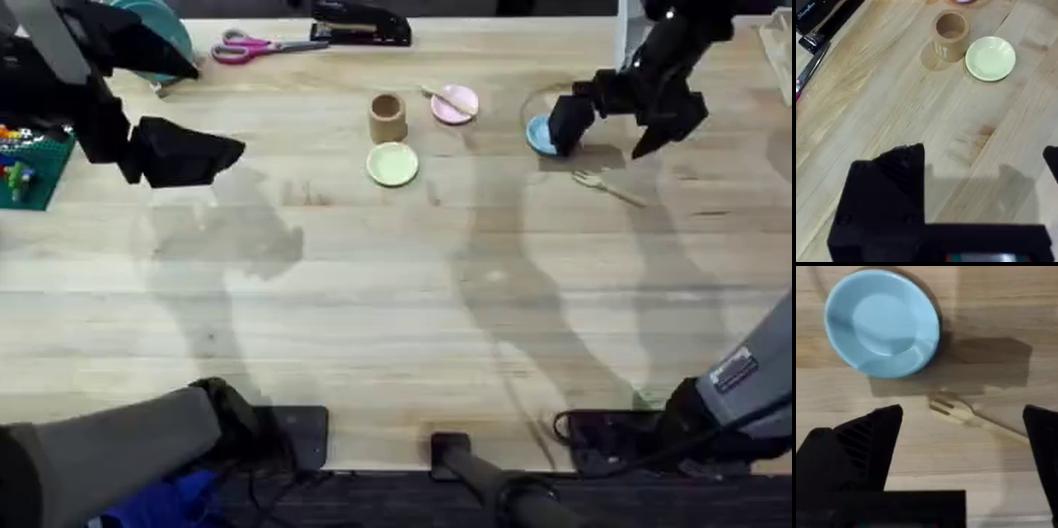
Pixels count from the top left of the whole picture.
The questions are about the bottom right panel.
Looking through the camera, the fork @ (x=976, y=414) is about 9.6 inches away.
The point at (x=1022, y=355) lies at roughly 8.1 inches from the camera.
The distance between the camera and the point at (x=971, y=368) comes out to 8.5 inches.
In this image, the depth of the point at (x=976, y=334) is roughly 7.9 inches.
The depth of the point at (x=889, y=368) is 8.4 inches.
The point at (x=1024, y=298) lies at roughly 7.2 inches from the camera.
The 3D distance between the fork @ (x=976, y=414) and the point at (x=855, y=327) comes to 4.9 inches.
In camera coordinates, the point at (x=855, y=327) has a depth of 7.7 inches.
